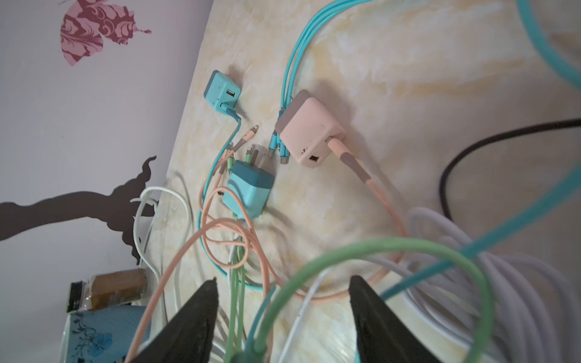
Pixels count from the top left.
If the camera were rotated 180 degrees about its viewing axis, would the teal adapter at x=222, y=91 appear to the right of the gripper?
yes
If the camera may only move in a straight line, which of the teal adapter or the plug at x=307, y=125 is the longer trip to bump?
the teal adapter
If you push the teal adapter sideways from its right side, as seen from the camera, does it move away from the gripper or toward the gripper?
away from the gripper
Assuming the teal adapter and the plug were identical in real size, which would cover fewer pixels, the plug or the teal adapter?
the teal adapter
